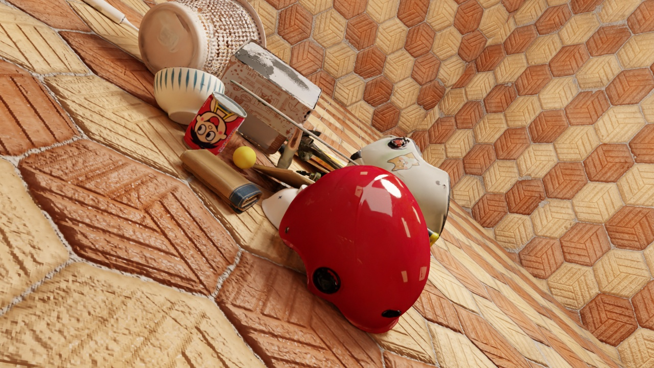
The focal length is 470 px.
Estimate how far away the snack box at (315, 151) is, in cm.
115.5
